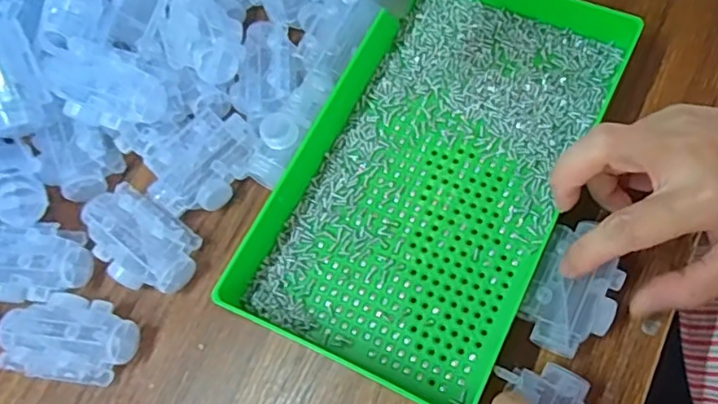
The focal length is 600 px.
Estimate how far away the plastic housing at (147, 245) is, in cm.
35.0
